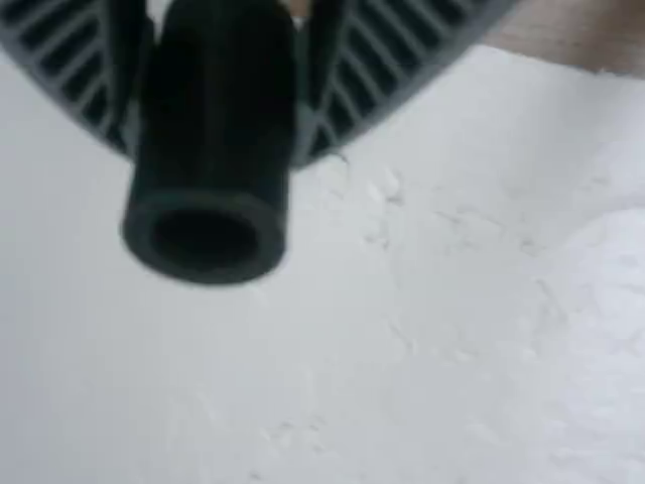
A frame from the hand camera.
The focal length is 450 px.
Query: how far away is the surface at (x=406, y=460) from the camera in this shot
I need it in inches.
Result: The depth is 10.7 inches.
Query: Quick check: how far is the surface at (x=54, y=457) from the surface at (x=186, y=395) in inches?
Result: That's roughly 3.4 inches.
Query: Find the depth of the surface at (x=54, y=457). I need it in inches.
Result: It's 10.6 inches away.
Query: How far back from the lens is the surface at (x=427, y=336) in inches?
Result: 10.6 inches, roughly.
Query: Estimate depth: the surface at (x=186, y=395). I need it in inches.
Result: It's 10.6 inches away.
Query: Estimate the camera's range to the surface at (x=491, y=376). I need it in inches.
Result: Depth: 10.7 inches.
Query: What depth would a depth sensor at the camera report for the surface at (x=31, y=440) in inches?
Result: Approximately 10.6 inches.
